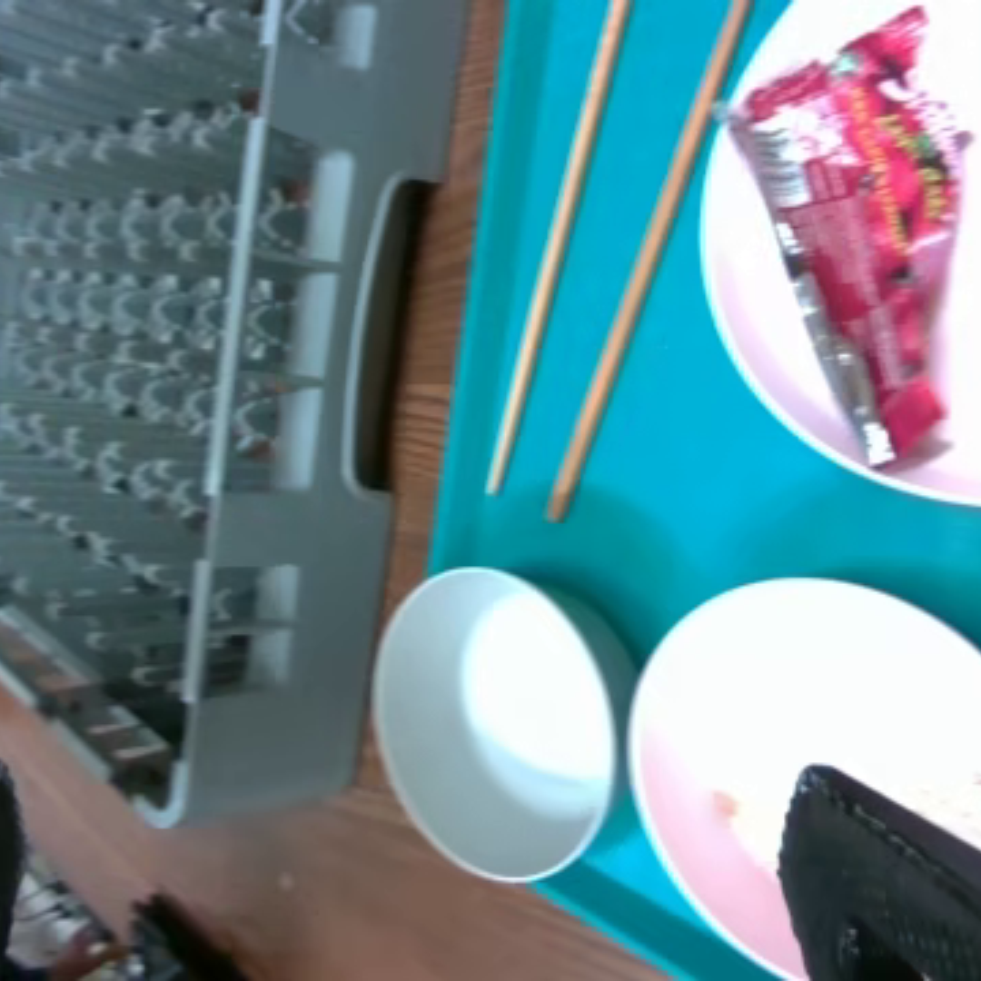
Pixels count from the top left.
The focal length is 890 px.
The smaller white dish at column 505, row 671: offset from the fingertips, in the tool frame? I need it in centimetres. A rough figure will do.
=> Right: 5cm, down: 16cm and forward: 25cm
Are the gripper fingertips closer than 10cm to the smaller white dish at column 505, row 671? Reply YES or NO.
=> NO
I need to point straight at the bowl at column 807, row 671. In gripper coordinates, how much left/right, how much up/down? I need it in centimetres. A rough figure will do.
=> Right: 13cm and down: 10cm
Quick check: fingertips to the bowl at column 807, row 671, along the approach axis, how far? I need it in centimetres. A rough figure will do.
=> Around 17cm
